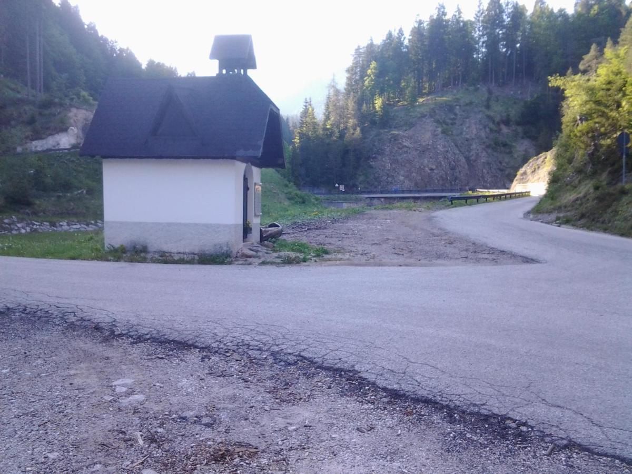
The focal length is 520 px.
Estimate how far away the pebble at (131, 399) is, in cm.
541.8
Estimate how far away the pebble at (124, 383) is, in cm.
591.4
